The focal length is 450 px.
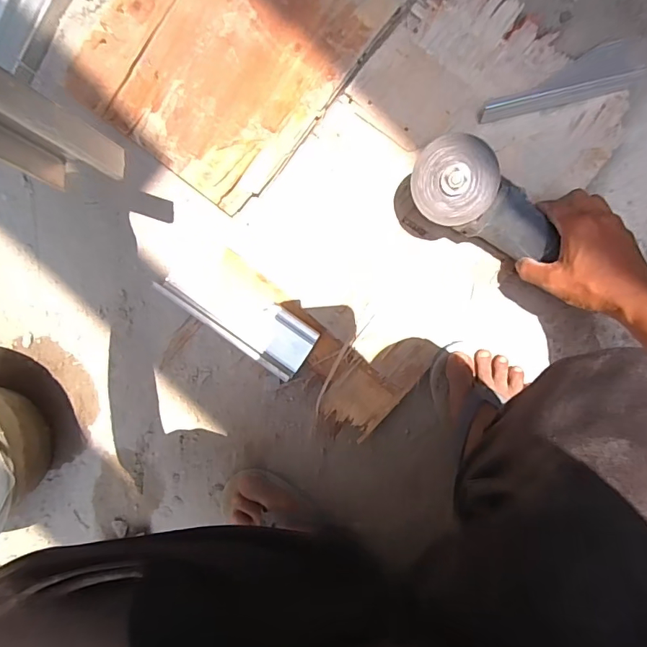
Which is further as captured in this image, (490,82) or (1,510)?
(490,82)

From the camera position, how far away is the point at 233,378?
0.605 meters

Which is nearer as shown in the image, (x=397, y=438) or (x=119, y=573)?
(x=119, y=573)

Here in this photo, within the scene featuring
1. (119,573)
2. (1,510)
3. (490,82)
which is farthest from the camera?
(490,82)

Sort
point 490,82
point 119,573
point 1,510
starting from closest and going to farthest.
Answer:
point 119,573
point 1,510
point 490,82

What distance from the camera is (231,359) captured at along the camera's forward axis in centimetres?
60.5

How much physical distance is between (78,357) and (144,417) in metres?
0.130

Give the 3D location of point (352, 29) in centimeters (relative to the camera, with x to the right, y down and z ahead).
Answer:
(3.4, -35.9, 59.4)

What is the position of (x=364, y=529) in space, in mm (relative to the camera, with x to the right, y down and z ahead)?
(52, 270, 562)

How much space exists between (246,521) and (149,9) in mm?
681

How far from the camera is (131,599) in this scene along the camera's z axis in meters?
0.242

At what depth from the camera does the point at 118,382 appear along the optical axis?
0.623m

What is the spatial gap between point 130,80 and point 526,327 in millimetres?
602

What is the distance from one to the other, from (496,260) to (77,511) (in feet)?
2.189

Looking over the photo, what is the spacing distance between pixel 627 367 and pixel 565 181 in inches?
18.05

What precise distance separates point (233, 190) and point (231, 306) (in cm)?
15.0

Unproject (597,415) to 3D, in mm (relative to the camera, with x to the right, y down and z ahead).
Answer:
(99, 35, 162)

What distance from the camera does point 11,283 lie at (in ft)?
2.104

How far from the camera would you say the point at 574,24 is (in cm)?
57.7

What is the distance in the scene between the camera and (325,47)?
593mm

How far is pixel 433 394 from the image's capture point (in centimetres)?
56.3

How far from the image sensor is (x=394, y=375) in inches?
22.61

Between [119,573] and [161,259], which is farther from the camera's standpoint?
[161,259]
